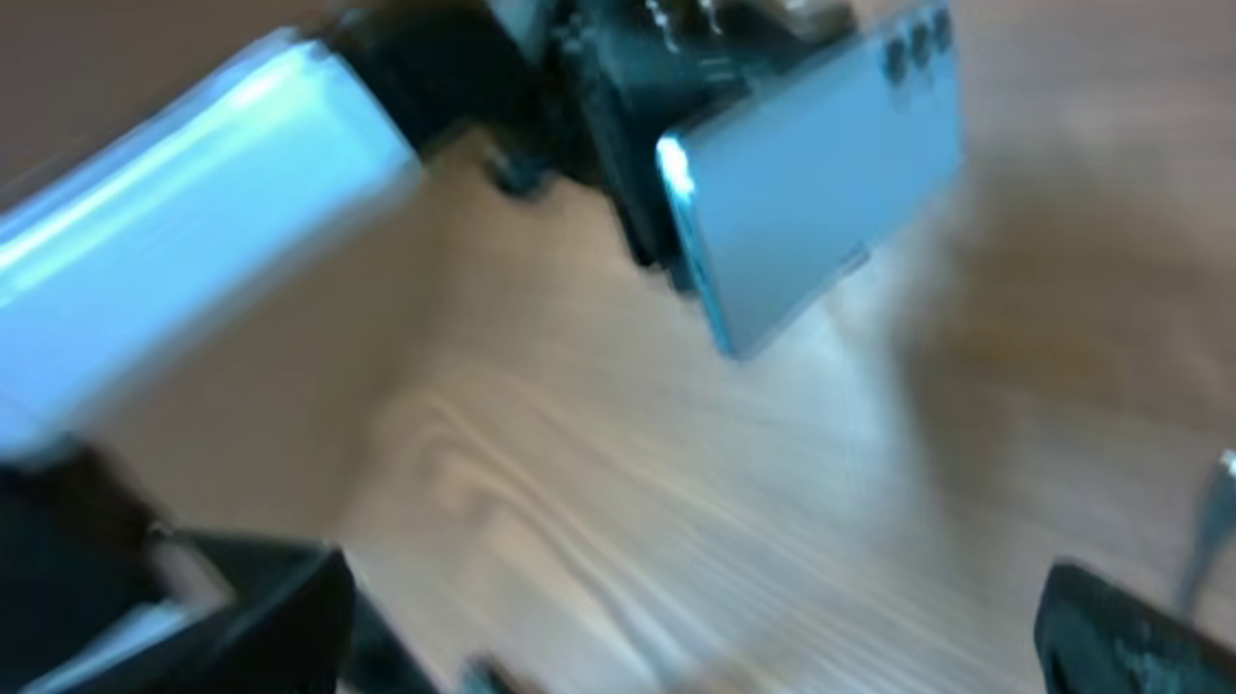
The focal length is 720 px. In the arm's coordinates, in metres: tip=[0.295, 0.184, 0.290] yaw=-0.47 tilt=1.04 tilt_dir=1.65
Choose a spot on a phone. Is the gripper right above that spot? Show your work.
Phone: at (806, 170)
Spot straight below the gripper: (1164, 621)
Error right in the picture ~ -0.031 m
Error up in the picture ~ 0.130 m
Picture right, in the arm's axes = (cos(yaw), sin(yaw)) = (cos(-0.47), sin(-0.47)) = (0.892, -0.453)
Picture up, in the arm's axes = (-sin(yaw), cos(yaw)) = (0.453, 0.892)
Move = error right * picture right + error up * picture up = -0.031 * (0.892, -0.453) + 0.130 * (0.453, 0.892) = (0.031, 0.130) m
Target = tip + move = (0.295, 0.184) + (0.031, 0.130) = (0.326, 0.314) m
Length of the move = sqrt(0.031**2 + 0.130**2) = 0.134 m
Lined up (within 0.02 m)? 0.134 >= 0.02, so no
